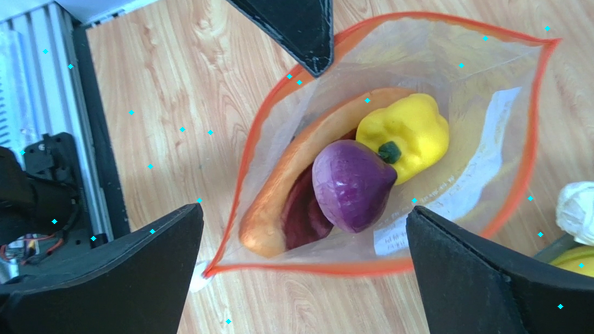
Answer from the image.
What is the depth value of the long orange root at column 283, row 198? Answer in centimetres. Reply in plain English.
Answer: About 29.9 cm.
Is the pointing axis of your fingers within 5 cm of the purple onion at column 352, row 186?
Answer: no
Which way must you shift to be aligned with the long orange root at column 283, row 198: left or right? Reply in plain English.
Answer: Left.
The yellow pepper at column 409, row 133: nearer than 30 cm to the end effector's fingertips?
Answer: yes
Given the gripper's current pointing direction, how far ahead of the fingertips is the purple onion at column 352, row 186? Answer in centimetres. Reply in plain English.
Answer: I'd say 7.7 cm.
